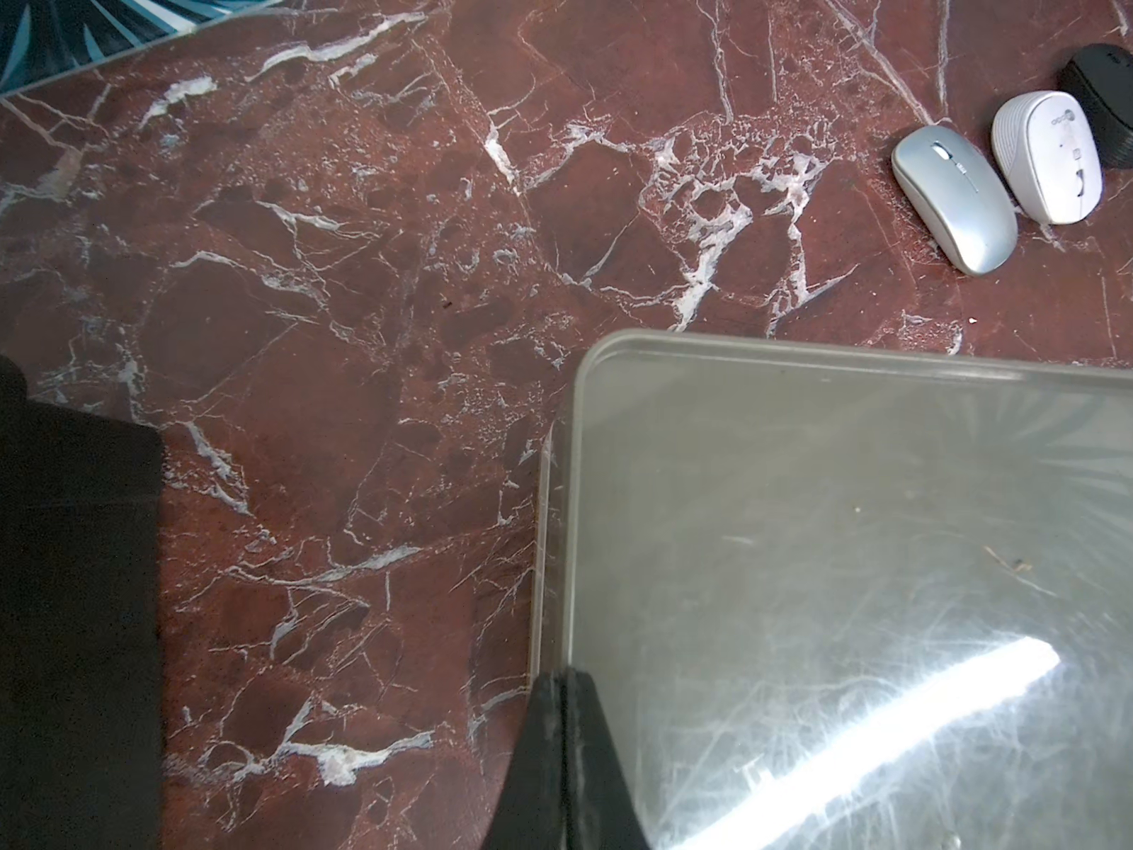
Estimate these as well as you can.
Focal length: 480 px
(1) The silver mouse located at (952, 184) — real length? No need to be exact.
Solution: That's around 11 cm.
